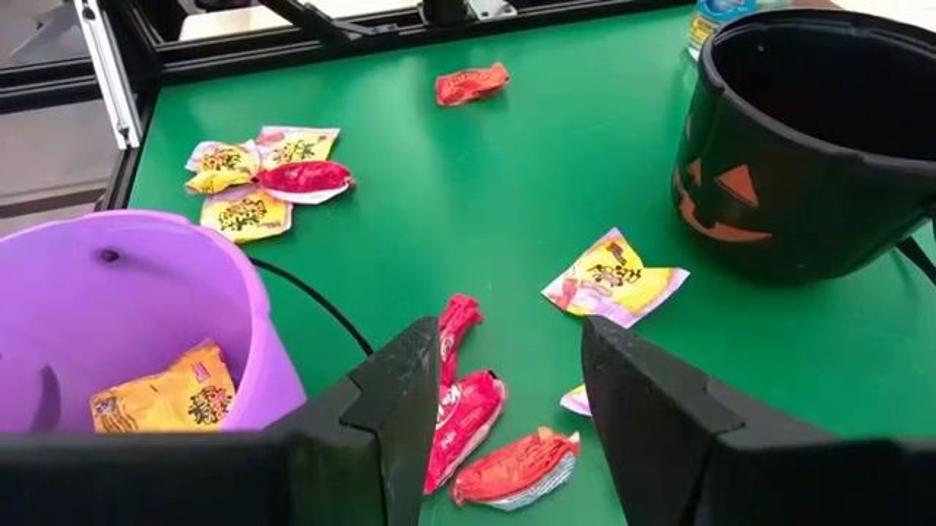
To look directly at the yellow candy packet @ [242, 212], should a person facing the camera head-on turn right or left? Right.
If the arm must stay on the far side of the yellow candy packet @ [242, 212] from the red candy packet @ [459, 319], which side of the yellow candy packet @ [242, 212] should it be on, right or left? Left.
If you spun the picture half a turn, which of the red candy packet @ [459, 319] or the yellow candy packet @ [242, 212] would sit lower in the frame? The yellow candy packet.
